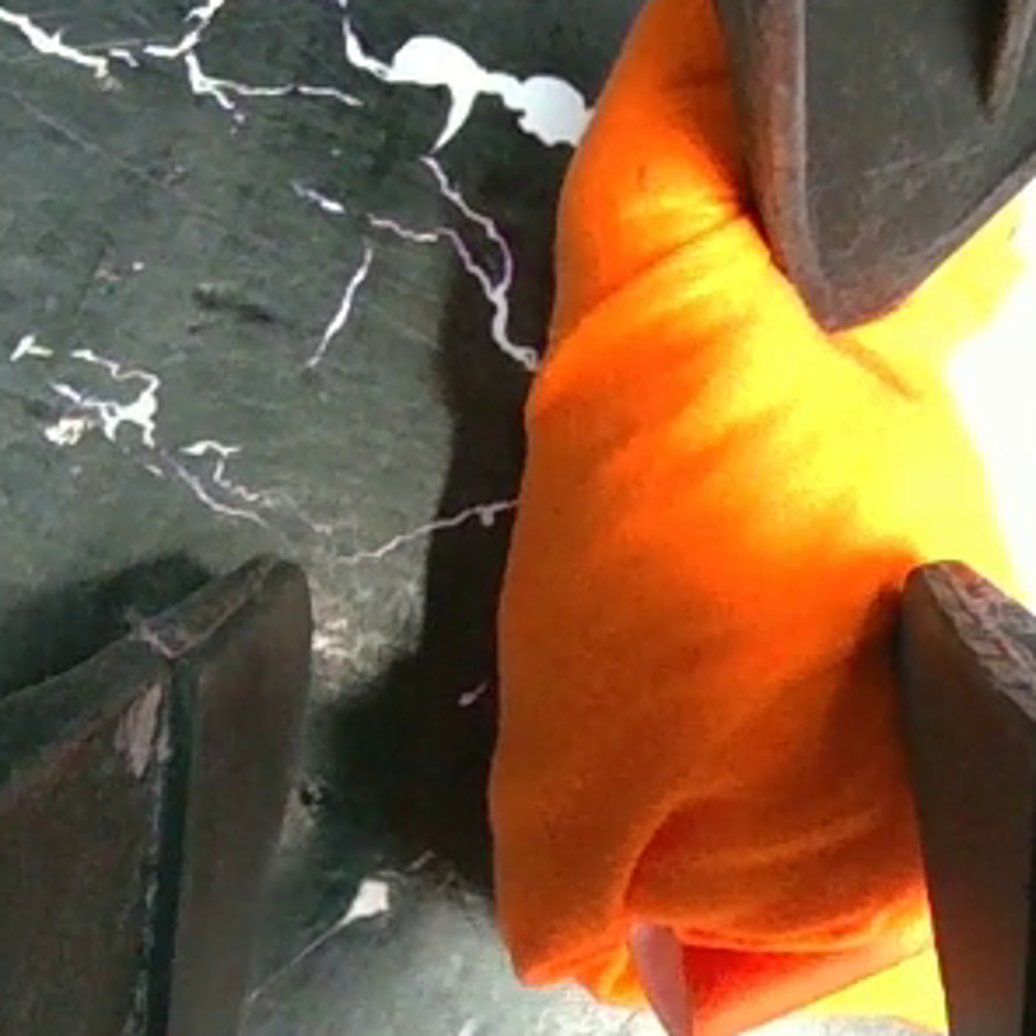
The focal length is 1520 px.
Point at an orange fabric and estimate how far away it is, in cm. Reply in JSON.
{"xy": [754, 481], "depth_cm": 14.7}
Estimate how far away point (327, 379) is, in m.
0.177
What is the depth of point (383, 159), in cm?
18.3
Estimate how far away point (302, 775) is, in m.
0.170
